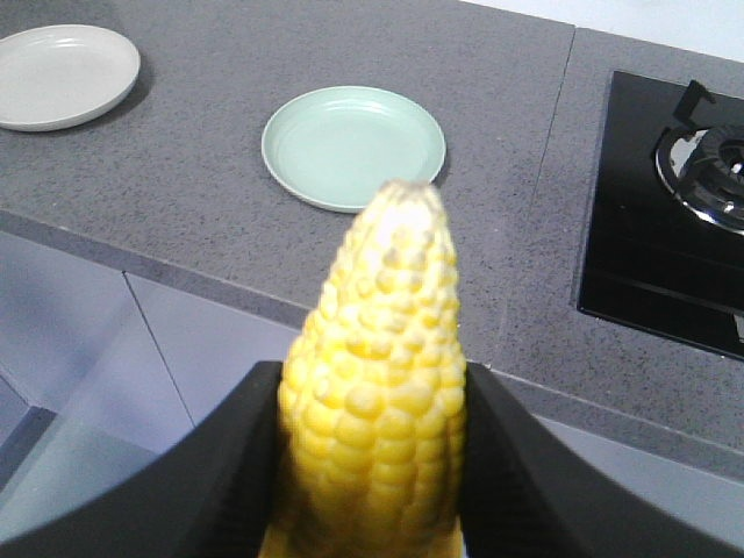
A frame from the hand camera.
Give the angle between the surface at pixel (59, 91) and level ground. 1°
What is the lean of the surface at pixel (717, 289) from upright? 89°
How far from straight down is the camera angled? 37°
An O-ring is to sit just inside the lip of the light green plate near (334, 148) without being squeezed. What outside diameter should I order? 18.5 centimeters
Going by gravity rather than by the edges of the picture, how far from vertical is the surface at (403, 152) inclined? 84°
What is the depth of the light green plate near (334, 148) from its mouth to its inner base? 2.0 centimeters
